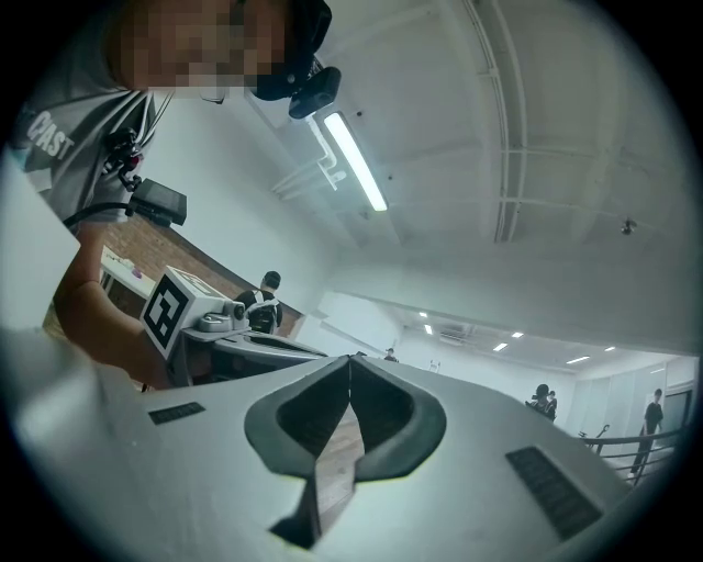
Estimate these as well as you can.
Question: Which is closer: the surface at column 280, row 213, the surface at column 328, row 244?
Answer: surface at column 280, row 213

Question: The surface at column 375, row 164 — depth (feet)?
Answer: 6.7

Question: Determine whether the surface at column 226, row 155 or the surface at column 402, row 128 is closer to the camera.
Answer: surface at column 402, row 128

